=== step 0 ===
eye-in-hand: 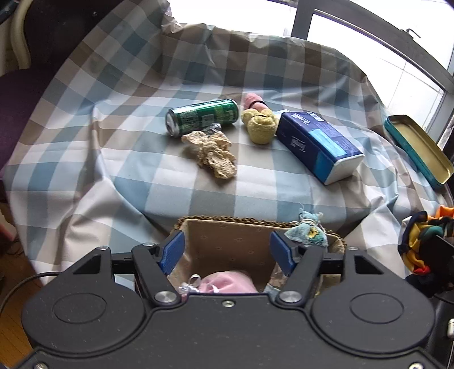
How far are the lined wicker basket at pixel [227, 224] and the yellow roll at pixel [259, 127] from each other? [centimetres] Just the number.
20.9
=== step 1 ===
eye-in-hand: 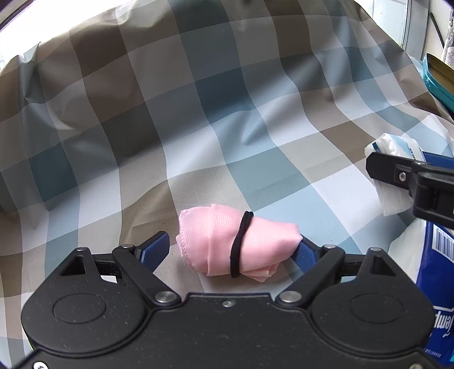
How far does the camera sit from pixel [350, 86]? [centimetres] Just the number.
27.9
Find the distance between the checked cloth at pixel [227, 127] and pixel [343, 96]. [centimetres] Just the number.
19.7
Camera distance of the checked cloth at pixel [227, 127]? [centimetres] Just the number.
24.5
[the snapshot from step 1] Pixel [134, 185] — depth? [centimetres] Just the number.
22.3
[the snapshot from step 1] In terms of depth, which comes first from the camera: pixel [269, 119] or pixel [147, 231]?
pixel [147, 231]
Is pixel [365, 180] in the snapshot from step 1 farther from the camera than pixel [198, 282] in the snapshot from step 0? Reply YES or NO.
NO
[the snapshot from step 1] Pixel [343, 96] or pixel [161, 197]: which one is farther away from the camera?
pixel [343, 96]
